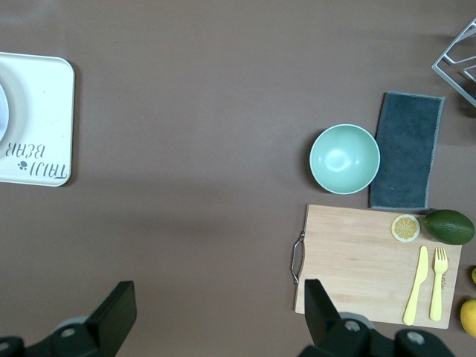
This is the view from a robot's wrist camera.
**Which of the green bowl @ (344,160) or the lemon slice @ (405,226) would throw a shadow covering less area if both stood equally far from a single light?**
The lemon slice.

**Panning which way, left or right, would carry the green bowl @ (344,160) out of view before it ever reaches the centre?**
Left.

